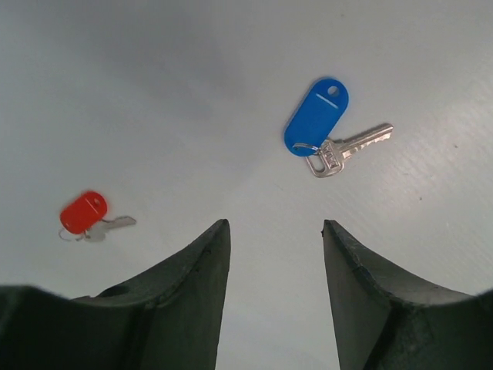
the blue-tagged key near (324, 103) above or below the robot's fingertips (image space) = above
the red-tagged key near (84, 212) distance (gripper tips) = 0.175 m
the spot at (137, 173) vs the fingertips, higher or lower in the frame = higher
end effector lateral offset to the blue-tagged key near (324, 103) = right by 0.027 m
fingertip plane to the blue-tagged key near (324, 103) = 0.071 m
